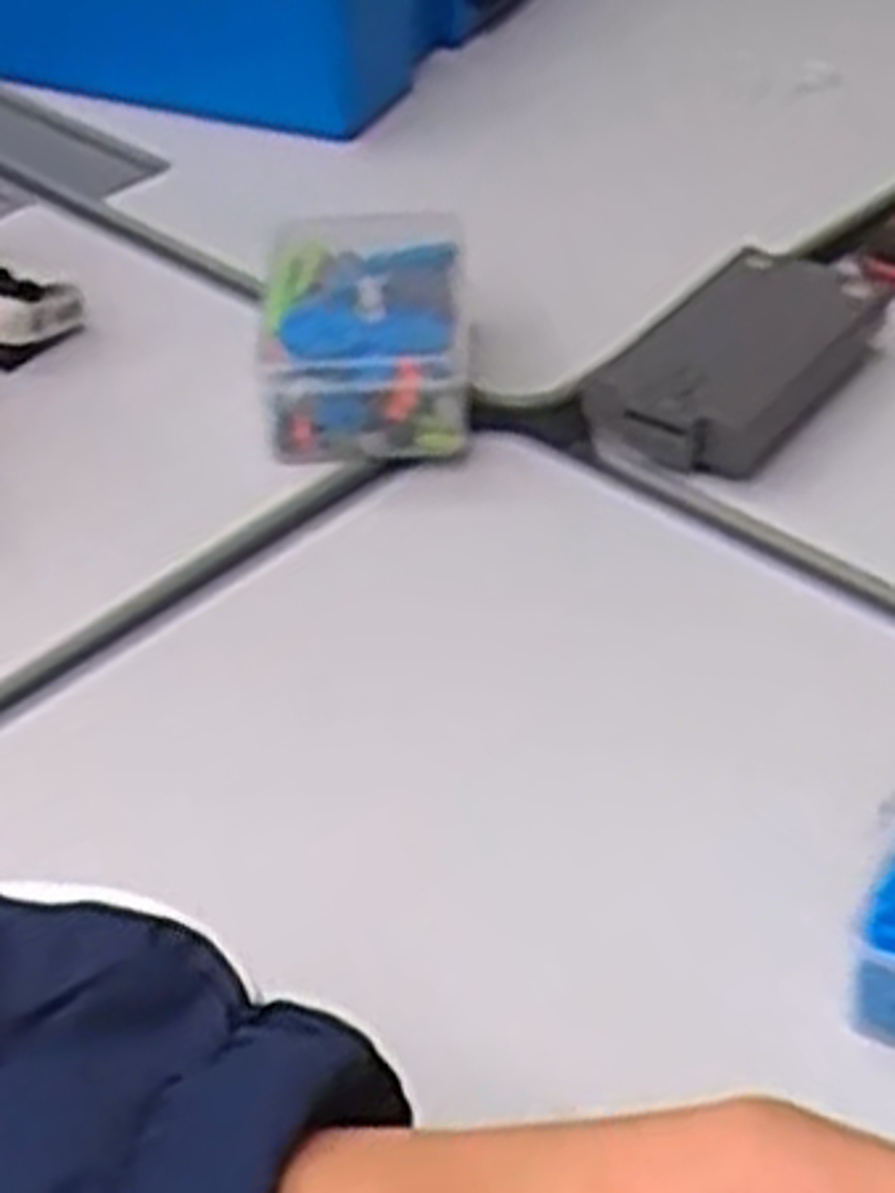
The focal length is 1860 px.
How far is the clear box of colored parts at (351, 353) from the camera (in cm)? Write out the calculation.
Edges: (359, 215), (359, 461)
Real size ~ 7.9 cm
Apparent size = 461 - 215 = 246 px
Distance from the camera = focal length * real size / apparent size = 1860 * 7.9 / 246 = 59.7 cm
